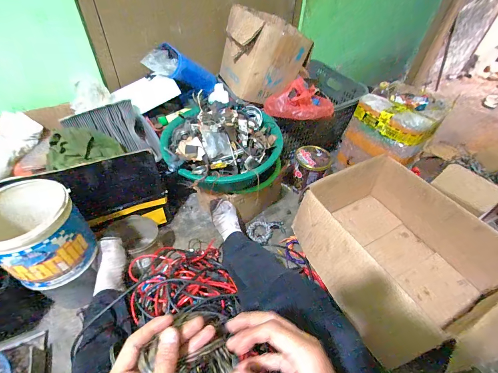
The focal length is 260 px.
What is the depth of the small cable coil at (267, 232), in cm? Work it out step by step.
Edges: (246, 231), (285, 231)
True span ≈ 13.8 cm
Span in the image = 285 − 246 = 39 px
Distance from the camera = focal length × true span ÷ span in the image = 260 × 13.8 ÷ 39 = 92.0 cm
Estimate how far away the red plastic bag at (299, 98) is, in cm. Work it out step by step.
Edges: (263, 104), (333, 104)
True span ≈ 23.7 cm
Span in the image = 333 − 263 = 70 px
Distance from the camera = focal length × true span ÷ span in the image = 260 × 23.7 ÷ 70 = 88.0 cm
